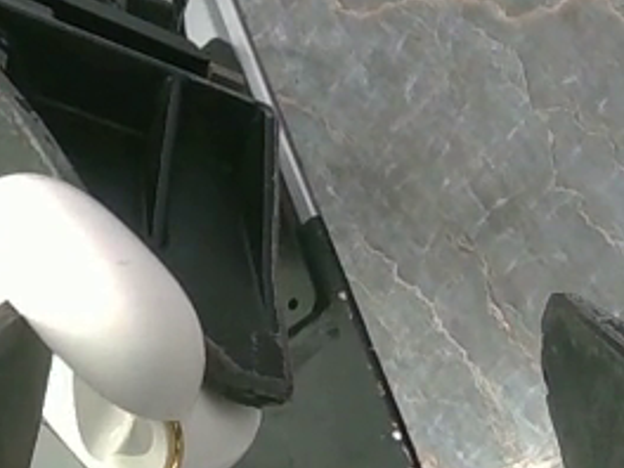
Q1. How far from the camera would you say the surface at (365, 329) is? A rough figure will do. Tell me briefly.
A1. In camera coordinates, the surface at (365, 329) has a depth of 45 cm.

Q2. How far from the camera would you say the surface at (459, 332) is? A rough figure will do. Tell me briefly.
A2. In camera coordinates, the surface at (459, 332) has a depth of 42 cm.

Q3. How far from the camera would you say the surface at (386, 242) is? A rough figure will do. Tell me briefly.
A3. In camera coordinates, the surface at (386, 242) has a depth of 46 cm.

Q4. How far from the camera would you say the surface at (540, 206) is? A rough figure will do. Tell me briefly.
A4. In camera coordinates, the surface at (540, 206) has a depth of 41 cm.

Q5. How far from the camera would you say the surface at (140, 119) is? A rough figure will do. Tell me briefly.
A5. In camera coordinates, the surface at (140, 119) has a depth of 20 cm.

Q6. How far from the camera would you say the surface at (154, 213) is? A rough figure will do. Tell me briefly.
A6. In camera coordinates, the surface at (154, 213) has a depth of 17 cm.

